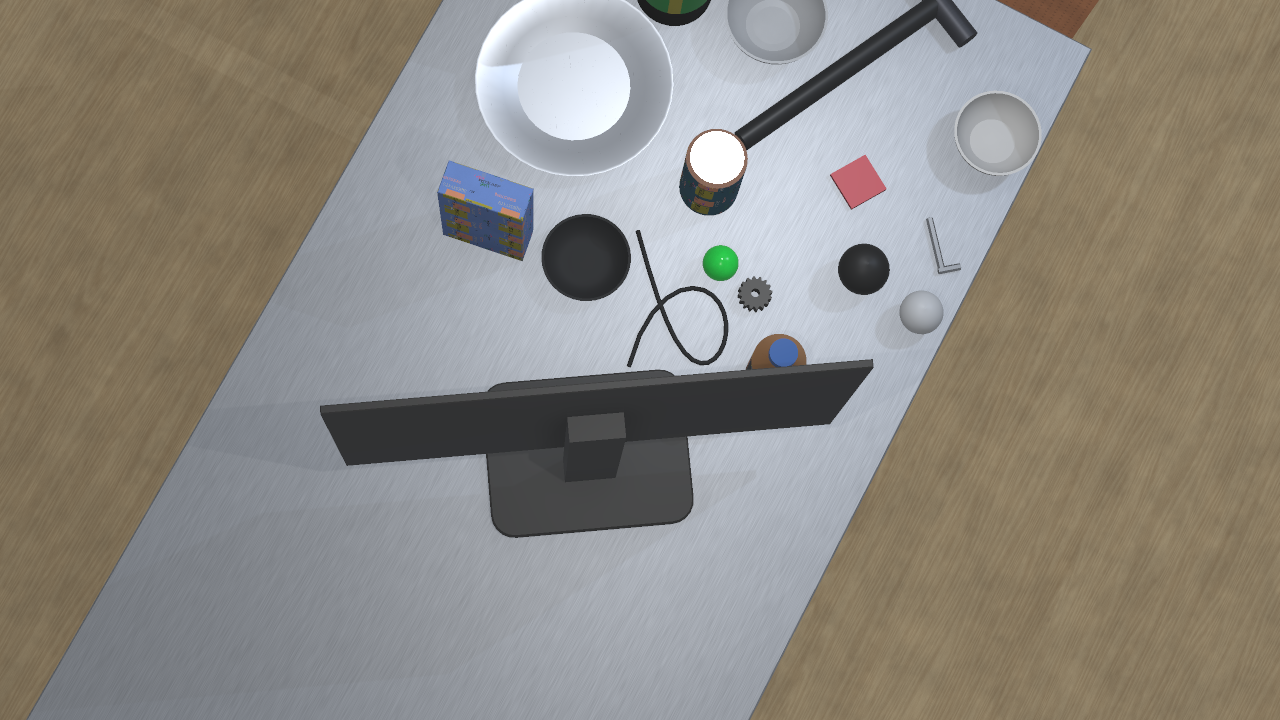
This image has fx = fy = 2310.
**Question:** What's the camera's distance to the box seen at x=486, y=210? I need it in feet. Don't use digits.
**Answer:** Eight feet.

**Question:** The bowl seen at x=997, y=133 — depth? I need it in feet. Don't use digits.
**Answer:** Nine feet.

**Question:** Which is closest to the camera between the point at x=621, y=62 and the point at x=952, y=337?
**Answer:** The point at x=621, y=62.

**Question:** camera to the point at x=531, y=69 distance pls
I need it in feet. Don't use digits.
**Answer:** Eight feet.

